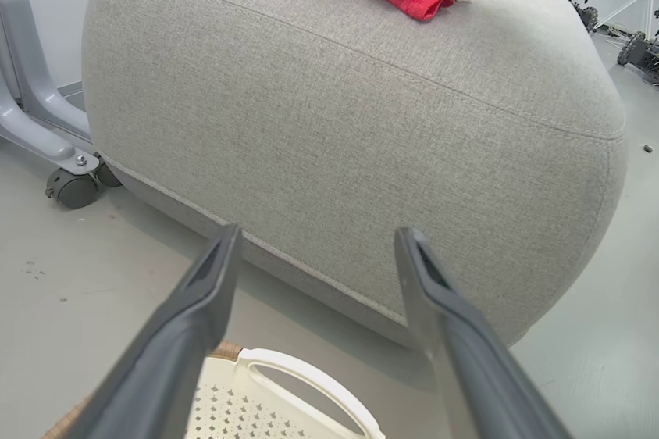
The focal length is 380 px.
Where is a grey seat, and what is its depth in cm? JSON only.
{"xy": [325, 121], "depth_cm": 30.5}
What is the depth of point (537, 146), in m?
0.267
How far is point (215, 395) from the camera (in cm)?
29.6
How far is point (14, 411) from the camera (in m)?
0.345
